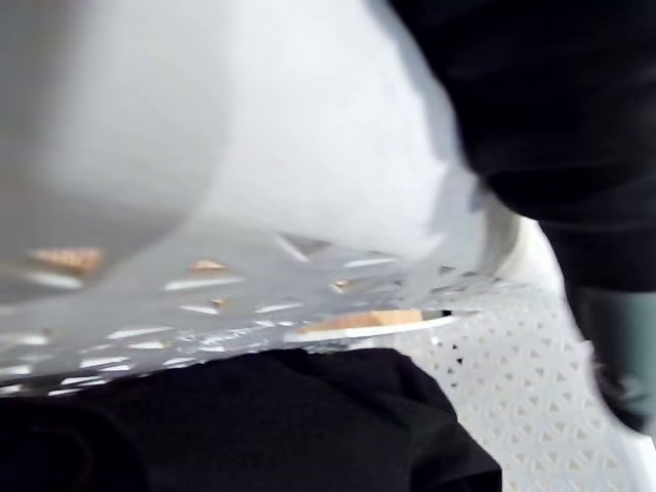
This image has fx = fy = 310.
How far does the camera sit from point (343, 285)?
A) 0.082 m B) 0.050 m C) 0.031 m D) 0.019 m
A
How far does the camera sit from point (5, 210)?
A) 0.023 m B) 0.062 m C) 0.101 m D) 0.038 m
D
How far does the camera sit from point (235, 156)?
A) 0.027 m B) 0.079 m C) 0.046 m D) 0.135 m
C
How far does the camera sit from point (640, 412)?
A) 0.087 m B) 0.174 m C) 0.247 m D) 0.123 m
A
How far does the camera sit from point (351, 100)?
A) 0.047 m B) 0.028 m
A
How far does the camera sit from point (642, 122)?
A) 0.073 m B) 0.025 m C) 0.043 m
C
